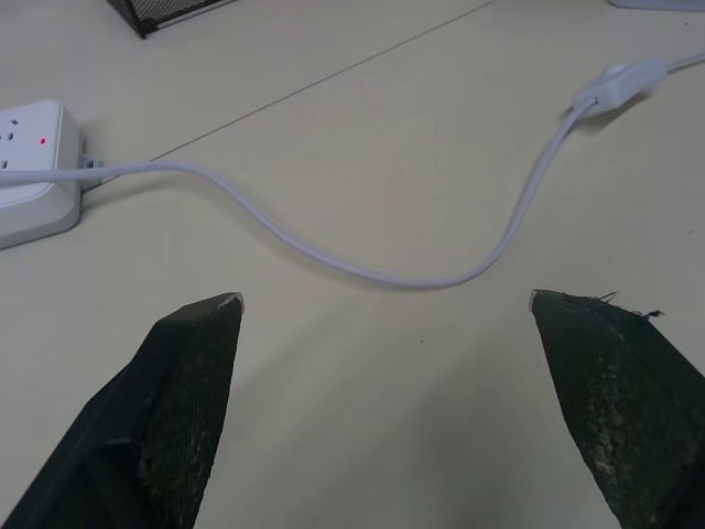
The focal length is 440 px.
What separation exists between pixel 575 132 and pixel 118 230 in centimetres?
24.7

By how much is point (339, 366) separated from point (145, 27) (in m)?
0.341

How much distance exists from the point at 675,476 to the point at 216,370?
7.6 centimetres

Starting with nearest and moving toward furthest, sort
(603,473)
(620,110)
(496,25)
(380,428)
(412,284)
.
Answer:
1. (603,473)
2. (380,428)
3. (412,284)
4. (620,110)
5. (496,25)

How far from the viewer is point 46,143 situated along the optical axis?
0.722ft

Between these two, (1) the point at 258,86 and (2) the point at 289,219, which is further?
(1) the point at 258,86

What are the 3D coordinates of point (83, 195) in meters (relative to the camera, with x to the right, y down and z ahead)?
(-0.147, -0.039, 0.235)

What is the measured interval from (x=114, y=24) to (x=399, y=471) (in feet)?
1.367

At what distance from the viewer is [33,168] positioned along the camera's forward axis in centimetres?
20.9

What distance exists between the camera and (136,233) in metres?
0.216

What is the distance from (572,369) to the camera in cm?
8.4

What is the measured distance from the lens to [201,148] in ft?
0.823

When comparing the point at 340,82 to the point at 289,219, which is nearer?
the point at 289,219

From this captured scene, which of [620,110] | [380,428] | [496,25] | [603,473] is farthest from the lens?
[496,25]

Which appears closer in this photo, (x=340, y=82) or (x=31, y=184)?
(x=31, y=184)

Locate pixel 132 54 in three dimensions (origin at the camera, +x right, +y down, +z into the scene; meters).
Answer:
(-0.170, -0.164, 0.333)

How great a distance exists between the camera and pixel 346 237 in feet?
0.670

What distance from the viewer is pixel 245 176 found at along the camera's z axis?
0.233 meters

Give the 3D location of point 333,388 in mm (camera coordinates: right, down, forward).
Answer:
(-7, 44, 157)

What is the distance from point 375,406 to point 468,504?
4.4 centimetres

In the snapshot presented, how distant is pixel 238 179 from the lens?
232mm

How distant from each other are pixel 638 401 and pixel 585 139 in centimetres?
20.6

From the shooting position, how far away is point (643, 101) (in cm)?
24.6
